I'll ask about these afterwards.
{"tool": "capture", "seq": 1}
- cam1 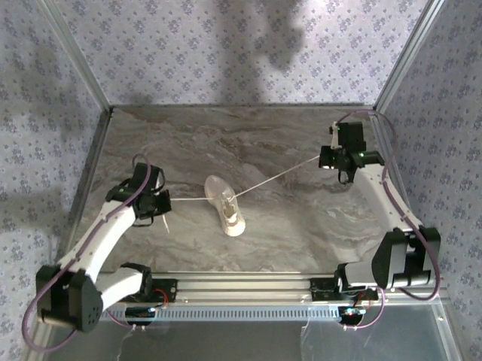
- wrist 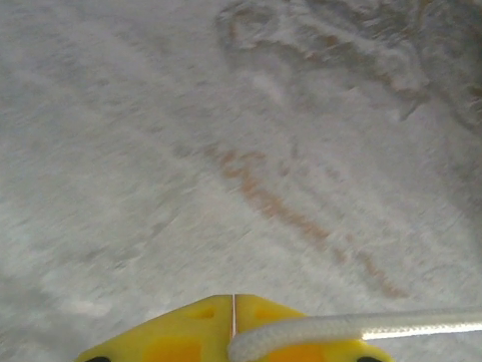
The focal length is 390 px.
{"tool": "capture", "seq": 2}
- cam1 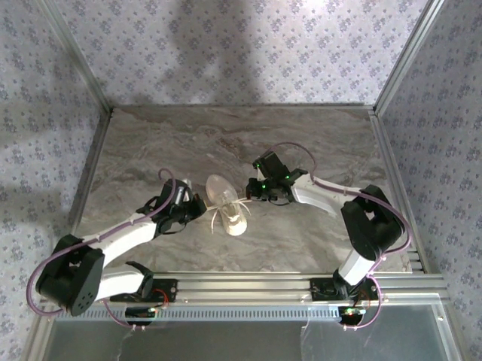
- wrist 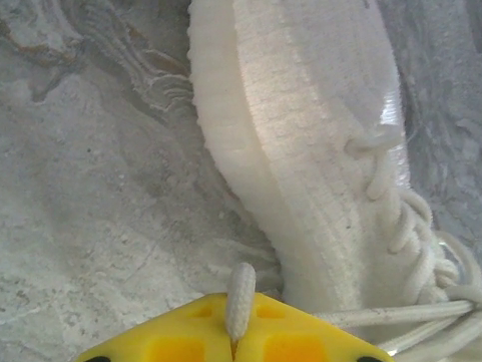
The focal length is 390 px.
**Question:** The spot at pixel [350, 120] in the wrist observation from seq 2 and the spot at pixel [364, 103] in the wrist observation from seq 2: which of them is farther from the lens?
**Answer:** the spot at pixel [364, 103] in the wrist observation from seq 2

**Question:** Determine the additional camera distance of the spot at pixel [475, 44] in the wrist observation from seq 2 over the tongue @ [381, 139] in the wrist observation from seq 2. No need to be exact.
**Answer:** 14 centimeters

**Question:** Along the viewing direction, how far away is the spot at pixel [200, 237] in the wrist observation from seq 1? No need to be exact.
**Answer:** 18 centimeters

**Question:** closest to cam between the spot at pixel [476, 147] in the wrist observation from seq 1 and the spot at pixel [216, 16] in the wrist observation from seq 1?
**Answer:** the spot at pixel [216, 16] in the wrist observation from seq 1

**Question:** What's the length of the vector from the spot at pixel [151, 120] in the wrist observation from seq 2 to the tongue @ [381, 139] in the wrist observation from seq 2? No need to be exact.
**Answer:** 7 centimeters

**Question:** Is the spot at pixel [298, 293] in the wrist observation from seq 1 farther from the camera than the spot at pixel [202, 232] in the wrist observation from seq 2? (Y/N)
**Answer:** Y

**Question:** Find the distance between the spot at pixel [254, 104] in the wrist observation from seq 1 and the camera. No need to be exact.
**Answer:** 18 centimeters

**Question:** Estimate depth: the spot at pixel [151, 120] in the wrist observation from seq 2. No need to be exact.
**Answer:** 13 centimeters

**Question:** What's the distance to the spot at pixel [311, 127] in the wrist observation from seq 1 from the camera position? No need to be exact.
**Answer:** 18 centimeters

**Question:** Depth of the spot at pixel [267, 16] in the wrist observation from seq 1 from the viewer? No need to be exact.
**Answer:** 17 centimeters

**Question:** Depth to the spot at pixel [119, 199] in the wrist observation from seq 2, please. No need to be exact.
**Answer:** 12 centimeters

